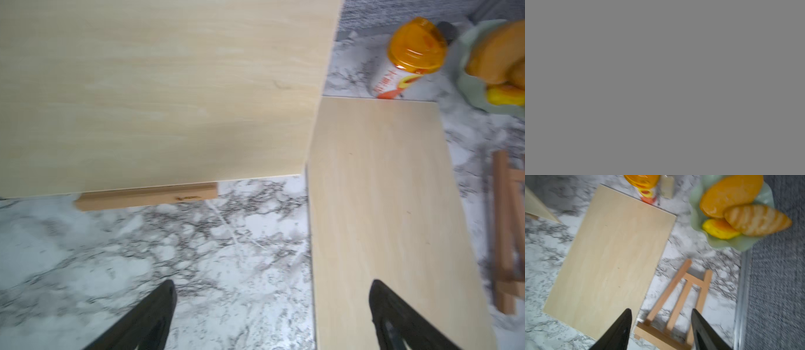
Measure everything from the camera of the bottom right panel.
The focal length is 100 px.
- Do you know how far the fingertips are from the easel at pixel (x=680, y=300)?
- Approx. 22.9 centimetres.
